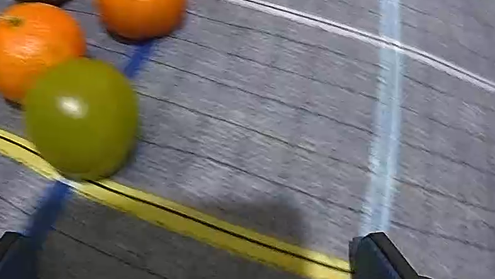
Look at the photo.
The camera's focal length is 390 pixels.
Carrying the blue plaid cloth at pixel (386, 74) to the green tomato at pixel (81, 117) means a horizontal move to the left in the frame.
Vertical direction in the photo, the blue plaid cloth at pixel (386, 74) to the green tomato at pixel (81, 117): down.
